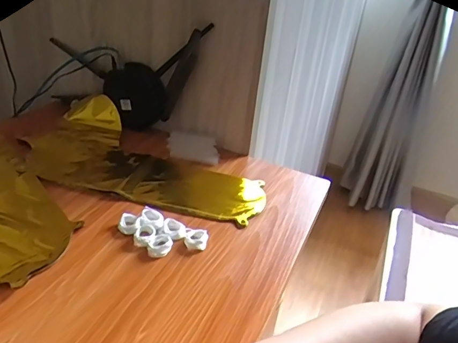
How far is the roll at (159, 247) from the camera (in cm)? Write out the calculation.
Opposite edges: (147, 245), (172, 245)
True size ≈ 3.0 cm
Apparent size = 172 − 147 = 25 px
Focal length ≈ 430 px
Depth = focal length × true size ÷ apparent size = 430 × 3.0 ÷ 25 = 51.6 cm
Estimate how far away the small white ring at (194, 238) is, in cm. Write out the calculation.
Opposite edges: (183, 240), (208, 240)
True size ≈ 3.0 cm
Apparent size = 208 − 183 = 25 px
Depth = focal length × true size ÷ apparent size = 430 × 3.0 ÷ 25 = 51.6 cm
